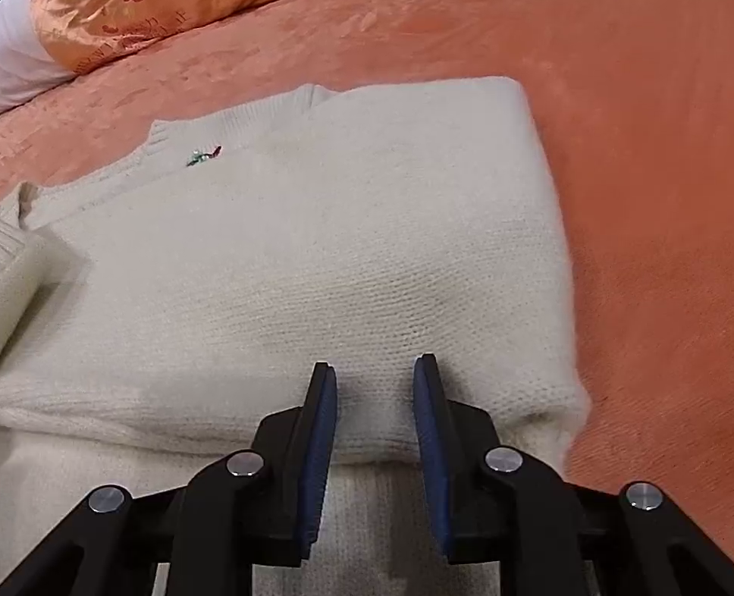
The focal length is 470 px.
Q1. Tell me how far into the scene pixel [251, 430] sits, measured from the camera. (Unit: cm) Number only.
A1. 12.1

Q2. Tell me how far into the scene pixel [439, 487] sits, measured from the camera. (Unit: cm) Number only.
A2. 7.9

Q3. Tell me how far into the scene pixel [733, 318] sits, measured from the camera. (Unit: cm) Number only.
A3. 10.9

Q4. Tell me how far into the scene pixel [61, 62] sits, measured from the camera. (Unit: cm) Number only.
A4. 63.2

